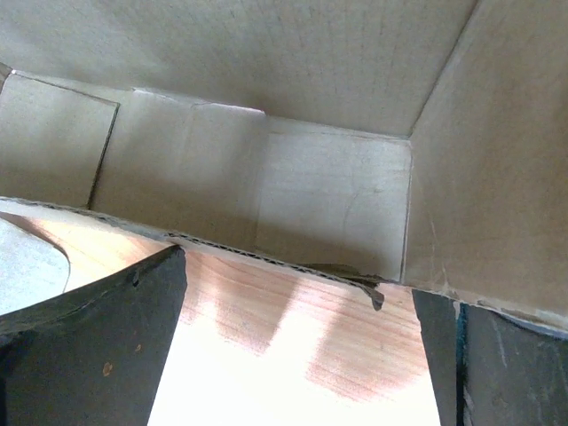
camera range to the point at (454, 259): 9.8 cm
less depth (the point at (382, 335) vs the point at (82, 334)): the point at (82, 334)
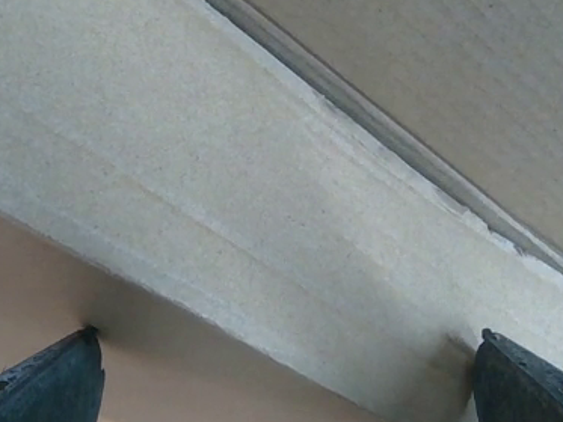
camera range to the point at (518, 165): 14.9 cm
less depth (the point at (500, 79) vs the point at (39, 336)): the point at (500, 79)
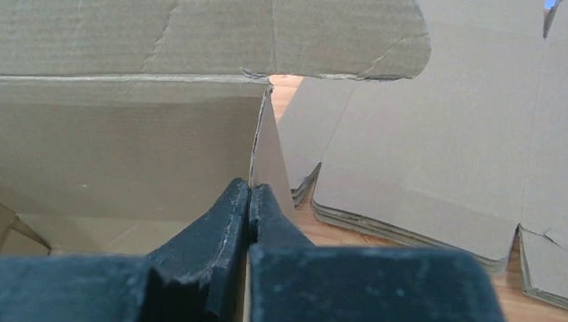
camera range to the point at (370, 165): 38.6 cm
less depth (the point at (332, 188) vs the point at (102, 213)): the point at (102, 213)
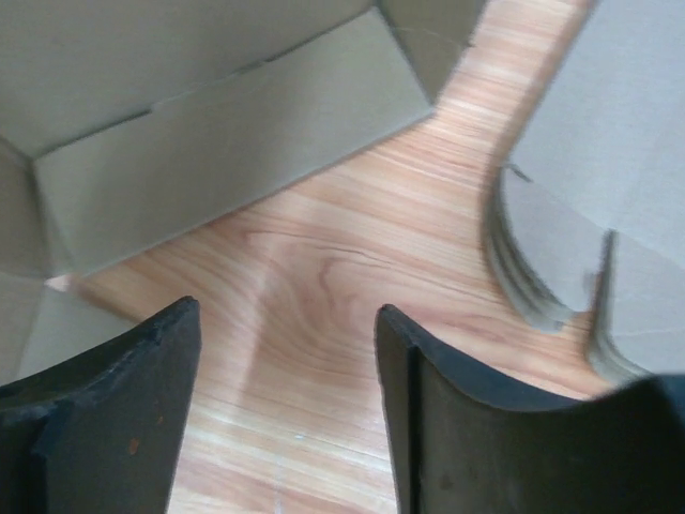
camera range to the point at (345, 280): 21.4 cm
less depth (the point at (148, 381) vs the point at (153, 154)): the point at (148, 381)
